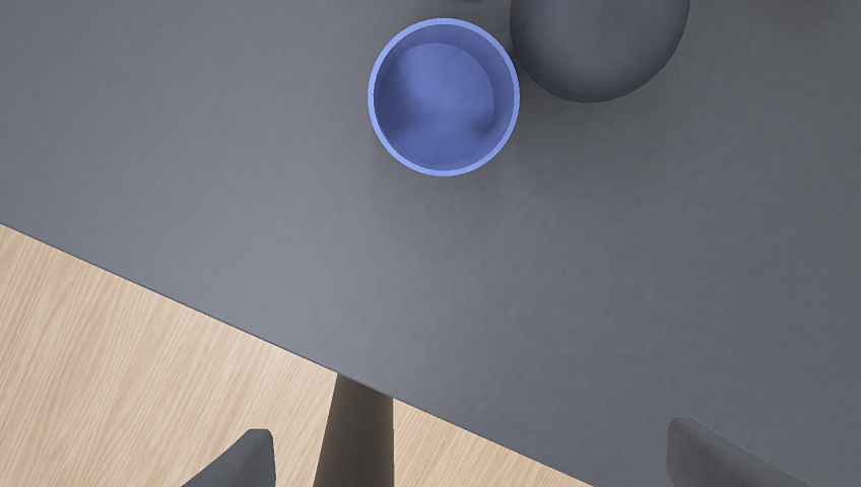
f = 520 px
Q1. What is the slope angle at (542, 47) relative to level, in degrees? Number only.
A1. 63

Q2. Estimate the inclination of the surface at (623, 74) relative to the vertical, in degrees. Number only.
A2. 40

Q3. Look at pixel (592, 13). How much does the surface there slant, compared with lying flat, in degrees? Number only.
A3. 23

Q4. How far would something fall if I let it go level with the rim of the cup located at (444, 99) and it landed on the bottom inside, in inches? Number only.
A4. 1.5

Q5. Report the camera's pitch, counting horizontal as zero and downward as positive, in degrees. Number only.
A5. 77

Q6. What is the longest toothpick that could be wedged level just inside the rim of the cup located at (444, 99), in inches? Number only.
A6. 2.1

